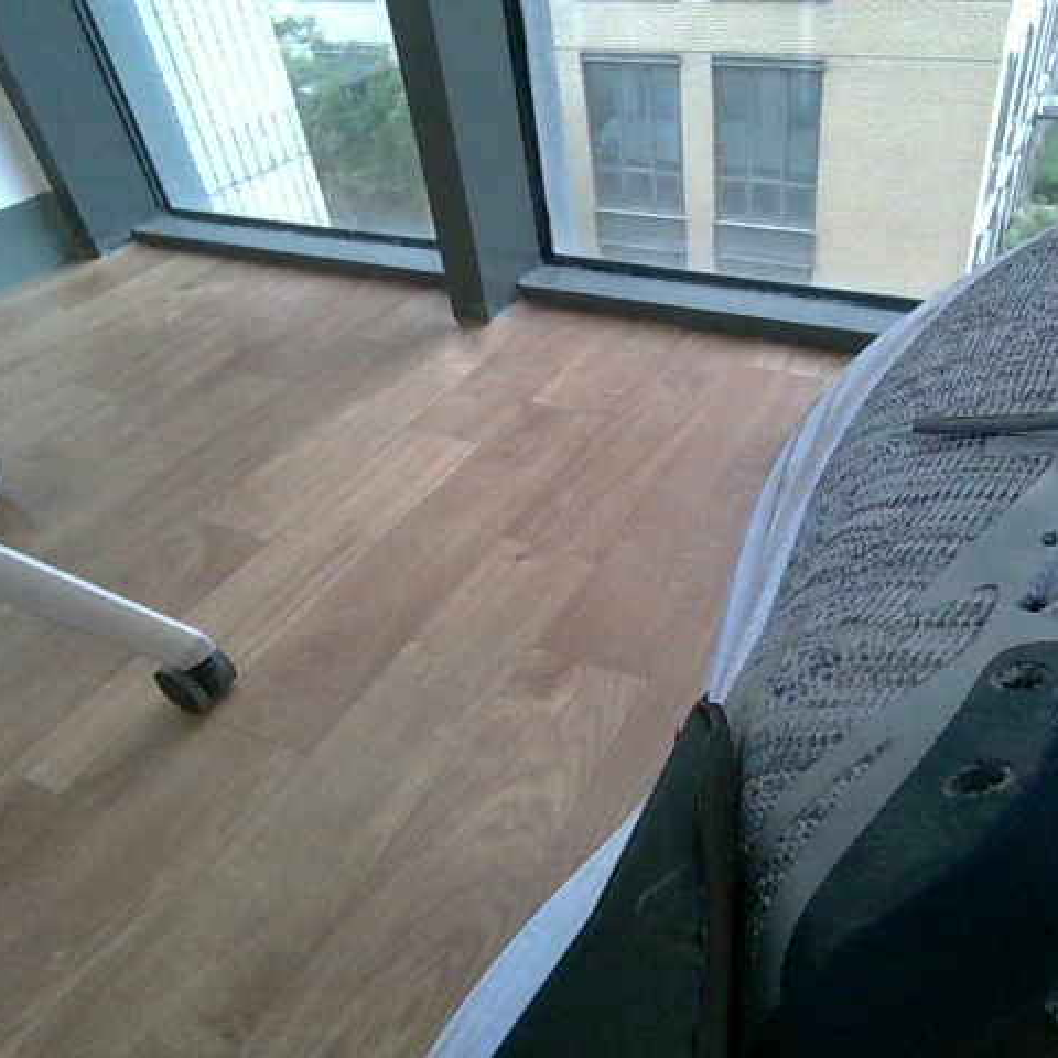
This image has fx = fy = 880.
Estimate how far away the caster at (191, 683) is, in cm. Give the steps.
True span ≈ 5.8 cm
Edges: (173, 702), (221, 653)
Span in the image = √((221 - 173)² + (702 - 653)²) = 69 px
Depth = focal length · true span / span in the image = 880 · 5.8 / 69 = 74.0 cm
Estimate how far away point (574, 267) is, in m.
1.475
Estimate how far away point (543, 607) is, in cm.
86.7
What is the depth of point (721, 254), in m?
1.389
